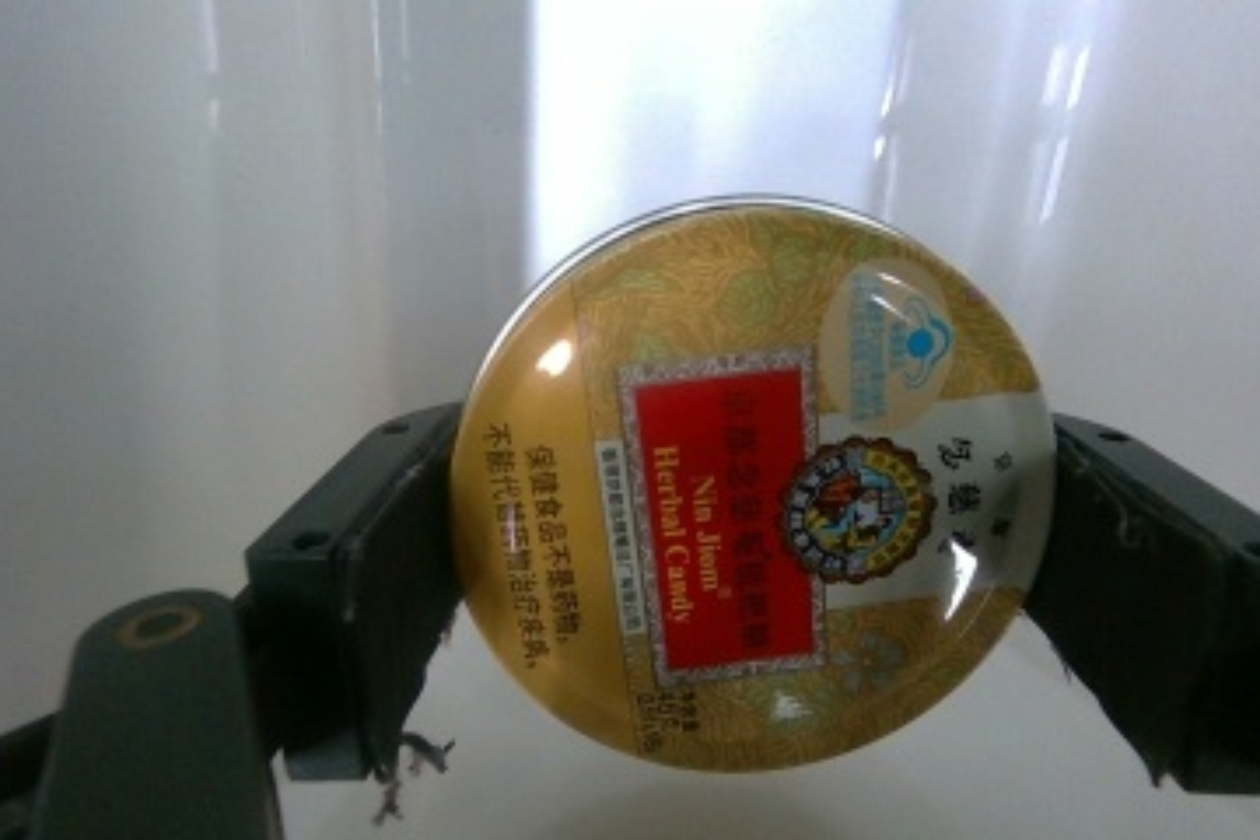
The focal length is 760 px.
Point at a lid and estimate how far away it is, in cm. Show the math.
Location: (754, 446)
Edges: (453, 484), (1051, 484)
Span in pixels = 1051 - 453 = 598 px
Physical span: about 6.6 cm
Distance from the camera = focal length * physical span / span in pixels = 760 * 6.6 / 598 = 8.4 cm
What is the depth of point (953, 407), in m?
0.081
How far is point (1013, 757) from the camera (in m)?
0.240
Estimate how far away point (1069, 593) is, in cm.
8.7
